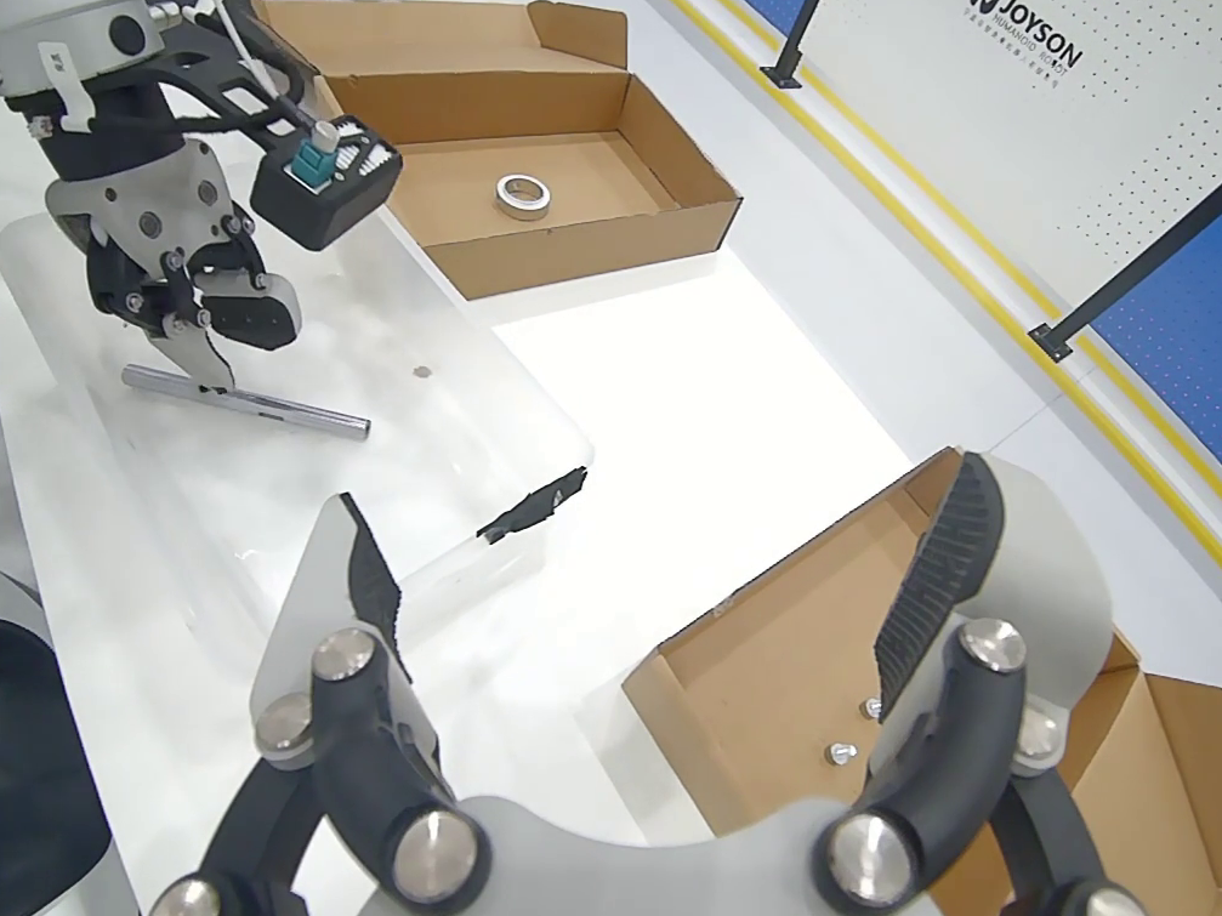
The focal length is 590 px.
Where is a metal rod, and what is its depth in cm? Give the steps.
Pixel: (140, 377)
Opposite edges: (121, 373), (369, 431)
Span in pixels = sqrt((369 - 121)^2 + (431 - 373)^2) = 255 px
Real span ≈ 15.4 cm
Distance from the camera = focal length * real span / span in pixels = 590 * 15.4 / 255 = 35.6 cm
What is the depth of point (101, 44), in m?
0.217
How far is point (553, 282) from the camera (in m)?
0.524
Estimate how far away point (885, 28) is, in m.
1.837
